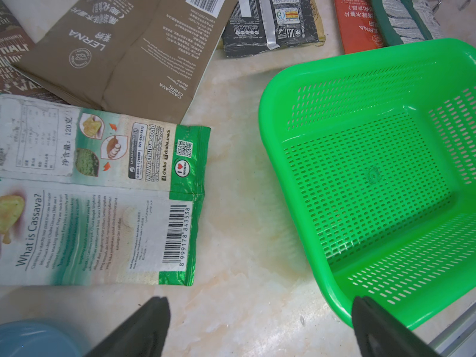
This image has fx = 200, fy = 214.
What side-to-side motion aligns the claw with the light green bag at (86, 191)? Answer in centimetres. 17.8 cm left
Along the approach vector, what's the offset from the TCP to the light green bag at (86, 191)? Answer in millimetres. 126 mm
